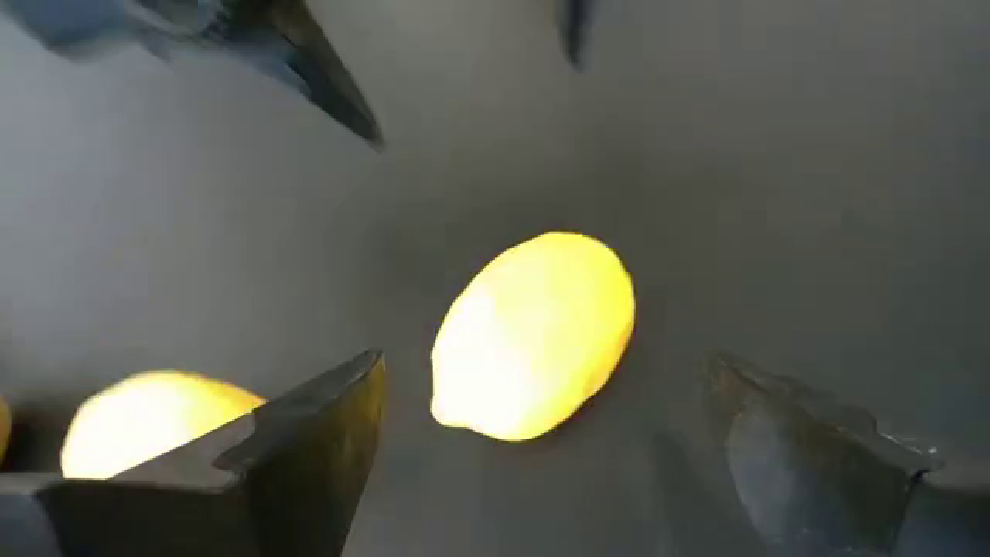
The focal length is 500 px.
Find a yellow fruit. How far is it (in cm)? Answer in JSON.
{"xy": [534, 333], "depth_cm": 14.4}
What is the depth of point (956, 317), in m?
0.16
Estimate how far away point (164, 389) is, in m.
0.15
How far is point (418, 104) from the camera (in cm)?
23.8
